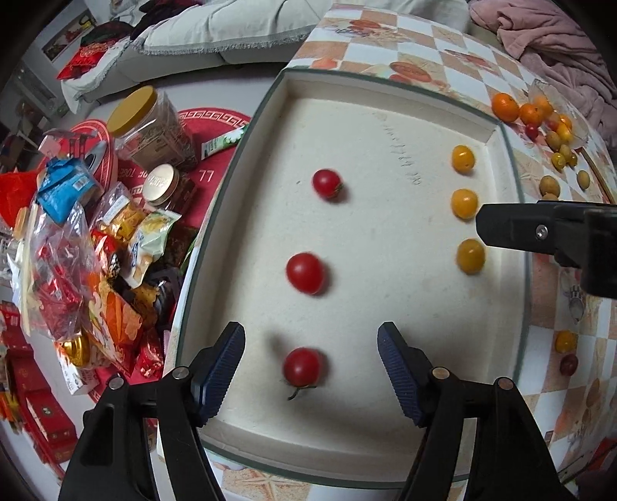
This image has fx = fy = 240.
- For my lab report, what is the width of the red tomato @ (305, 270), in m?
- Best guess: 0.023 m.
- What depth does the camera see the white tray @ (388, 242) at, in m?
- It's about 0.152 m away.
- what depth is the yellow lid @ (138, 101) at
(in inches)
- The yellow lid @ (138, 101) sits about 9.6 in away.
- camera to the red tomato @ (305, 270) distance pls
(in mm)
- That's 131 mm.
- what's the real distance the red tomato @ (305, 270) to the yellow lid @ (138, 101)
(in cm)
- Around 40.4 cm, point to point.
